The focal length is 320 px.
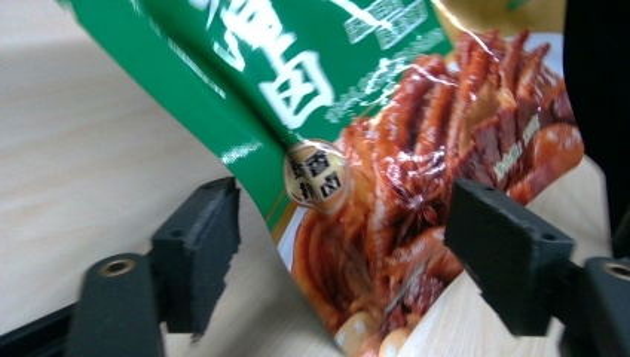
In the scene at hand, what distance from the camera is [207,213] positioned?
0.08 metres

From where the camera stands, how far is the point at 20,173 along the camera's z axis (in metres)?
0.13

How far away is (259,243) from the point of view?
0.15m

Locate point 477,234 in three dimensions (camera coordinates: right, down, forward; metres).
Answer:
(0.043, 0.015, 0.085)

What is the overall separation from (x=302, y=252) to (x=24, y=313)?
90 millimetres

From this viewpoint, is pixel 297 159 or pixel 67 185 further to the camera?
pixel 67 185

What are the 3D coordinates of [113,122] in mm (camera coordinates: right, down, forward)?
(-99, -28, 158)

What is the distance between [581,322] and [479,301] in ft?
0.41

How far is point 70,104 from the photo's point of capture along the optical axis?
0.15 m

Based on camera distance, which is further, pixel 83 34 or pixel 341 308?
pixel 83 34

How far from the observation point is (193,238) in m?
0.07

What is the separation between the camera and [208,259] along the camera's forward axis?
0.247ft

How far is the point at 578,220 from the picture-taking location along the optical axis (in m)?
0.26

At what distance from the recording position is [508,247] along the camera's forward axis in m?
0.07

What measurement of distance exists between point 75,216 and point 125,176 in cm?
2.6

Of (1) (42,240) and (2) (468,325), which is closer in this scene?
(1) (42,240)

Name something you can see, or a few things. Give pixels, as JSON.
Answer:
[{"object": "packet", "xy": [387, 171]}]

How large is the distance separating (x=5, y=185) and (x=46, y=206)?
0.02 metres
